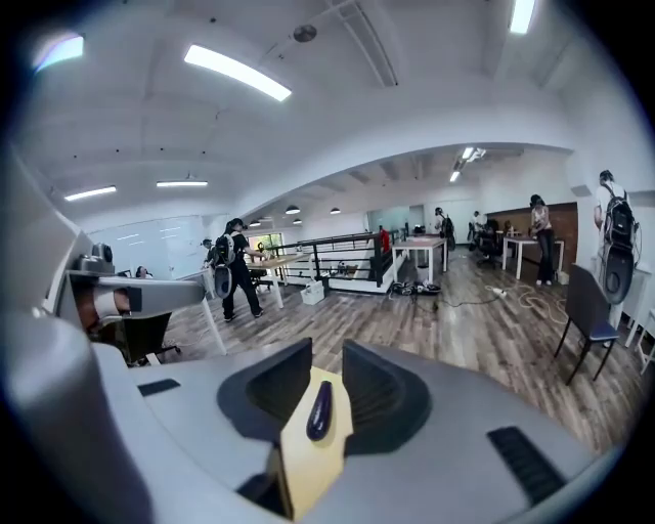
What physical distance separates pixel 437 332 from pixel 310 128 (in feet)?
12.93

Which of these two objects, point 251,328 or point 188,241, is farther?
point 188,241

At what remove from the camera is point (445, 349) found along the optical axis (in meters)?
1.10

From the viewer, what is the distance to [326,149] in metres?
2.46

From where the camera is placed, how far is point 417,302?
204.6 centimetres

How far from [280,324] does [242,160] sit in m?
4.54

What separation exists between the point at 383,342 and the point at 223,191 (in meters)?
5.76

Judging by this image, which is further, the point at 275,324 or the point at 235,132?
the point at 235,132

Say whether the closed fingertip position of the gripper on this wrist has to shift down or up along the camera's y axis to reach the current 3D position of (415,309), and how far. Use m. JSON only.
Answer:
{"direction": "down", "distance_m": 0.552}

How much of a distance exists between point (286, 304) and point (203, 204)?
405.0 centimetres

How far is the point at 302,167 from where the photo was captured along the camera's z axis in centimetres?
282.2

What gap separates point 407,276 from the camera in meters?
3.19

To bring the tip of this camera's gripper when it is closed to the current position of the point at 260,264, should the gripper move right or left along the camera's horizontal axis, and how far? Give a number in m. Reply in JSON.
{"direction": "left", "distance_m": 1.229}

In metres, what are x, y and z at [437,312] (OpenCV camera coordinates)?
(1.361, 0.616, 1.688)

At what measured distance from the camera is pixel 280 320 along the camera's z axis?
6.911 feet

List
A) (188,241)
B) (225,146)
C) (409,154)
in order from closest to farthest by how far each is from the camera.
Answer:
1. (409,154)
2. (225,146)
3. (188,241)

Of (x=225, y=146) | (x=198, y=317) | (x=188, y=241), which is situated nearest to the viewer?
(x=198, y=317)

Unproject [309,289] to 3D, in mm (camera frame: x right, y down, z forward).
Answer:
(-348, 412, 2516)

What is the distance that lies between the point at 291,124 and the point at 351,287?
3.74 m

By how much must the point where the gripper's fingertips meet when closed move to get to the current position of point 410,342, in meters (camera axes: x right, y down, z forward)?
(0.791, 0.710, 1.208)

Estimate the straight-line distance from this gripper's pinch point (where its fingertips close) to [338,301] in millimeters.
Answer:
2469

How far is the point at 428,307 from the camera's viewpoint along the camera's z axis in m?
1.85

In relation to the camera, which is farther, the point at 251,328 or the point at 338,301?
the point at 338,301

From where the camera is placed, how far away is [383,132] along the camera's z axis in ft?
6.23

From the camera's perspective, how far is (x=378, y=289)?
2.57m

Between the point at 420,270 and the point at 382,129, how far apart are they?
2.59 meters

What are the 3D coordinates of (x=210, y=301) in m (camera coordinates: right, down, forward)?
(-2.943, 0.909, 3.162)
